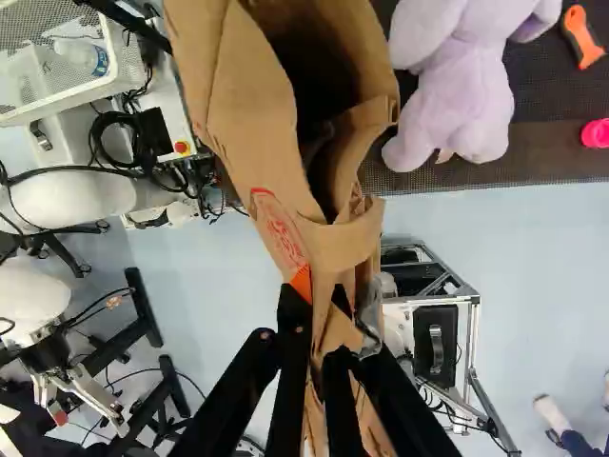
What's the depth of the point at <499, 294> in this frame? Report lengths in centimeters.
110.8
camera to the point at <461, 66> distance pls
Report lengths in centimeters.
29.4
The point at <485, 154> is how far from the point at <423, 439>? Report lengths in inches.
17.8
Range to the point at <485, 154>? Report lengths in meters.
0.382
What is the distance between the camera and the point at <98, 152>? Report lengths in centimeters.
62.0
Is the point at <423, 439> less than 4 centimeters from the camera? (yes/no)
No
